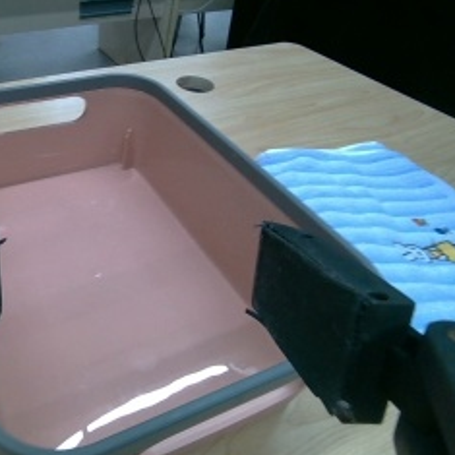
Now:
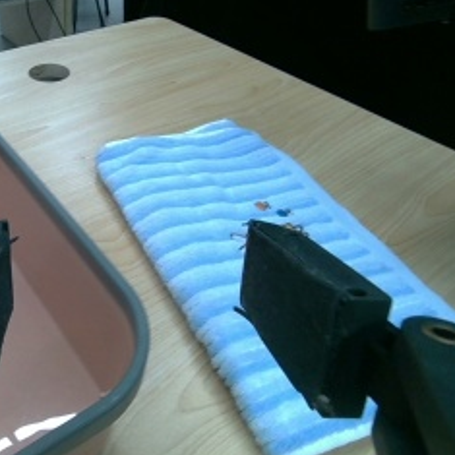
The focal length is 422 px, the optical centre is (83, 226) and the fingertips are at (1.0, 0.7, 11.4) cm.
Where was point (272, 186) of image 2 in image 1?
[427, 206]
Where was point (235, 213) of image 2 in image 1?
[394, 225]
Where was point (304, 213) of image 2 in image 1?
out of view
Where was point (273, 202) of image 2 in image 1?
[431, 220]
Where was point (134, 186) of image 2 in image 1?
[296, 190]
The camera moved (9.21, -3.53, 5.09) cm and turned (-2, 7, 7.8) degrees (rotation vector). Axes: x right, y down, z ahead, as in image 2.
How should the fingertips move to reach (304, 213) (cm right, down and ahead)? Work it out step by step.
Match in image 1: out of view, so can't triangulate
Depth ≈ 31.8 cm
Right of the camera = (x - centre x) * depth / focal length = (304 - 83) * 31.8 / 422 = 16.7 cm
Down from the camera = (y - centre y) * depth / focal length = (213 - 226) * 31.8 / 422 = -1.0 cm
Offset = (right, down, depth) - fingertips = (16.7, -1.0, 31.8) - (1.0, 0.7, 11.4) = (15.7, -1.7, 20.4) cm
Between the fingers? no
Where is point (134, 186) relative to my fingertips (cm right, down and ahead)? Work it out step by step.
Match in image 1: (296, 190)
Lens distortion: small
Corrected for the turn = (296, 190) rotated by (2, -7, -7.8) degrees = (228, 153)
Shift in x = 228 - 134 = 94 px
Pixels from centre = 228 - 83 = 145 px
Depth = (focal length * move right - pixels from centre * move ahead) / shift = (422 * 9.21 - 145 * 5.09) / 94 = (3886.62 - 738.05) / 94 = 3148.57 / 94 = 33.5 cm
Right of the camera = (x - centre x) * depth / focal length = (134 - 83) * 33.5 / 422 = 4.0 cm
Down from the camera = (y - centre y) * depth / focal length = (186 - 226) * 33.5 / 422 = -3.2 cm
Offset = (right, down, depth) - fingertips = (4.0, -3.2, 33.5) - (1.0, 0.7, 11.4) = (3.0, -3.9, 22.1) cm
Between the fingers? no
